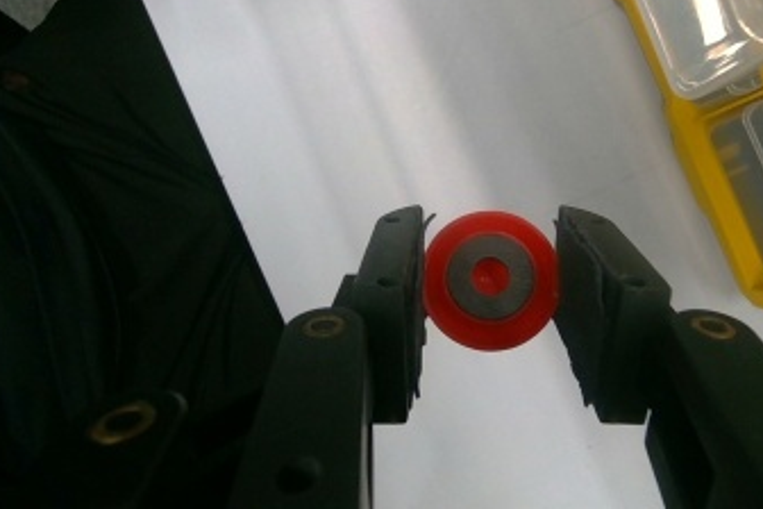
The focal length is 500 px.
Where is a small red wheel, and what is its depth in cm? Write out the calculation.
Position in the image: (489, 257)
Edge pixels: (491, 212), (491, 348)
Apparent span = 348 - 212 = 136 px
True span ~ 2.7 cm
Depth = focal length * true span / apparent span = 500 * 2.7 / 136 = 9.9 cm
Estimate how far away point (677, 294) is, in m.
0.36
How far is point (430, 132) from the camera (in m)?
0.37
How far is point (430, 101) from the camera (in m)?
0.36
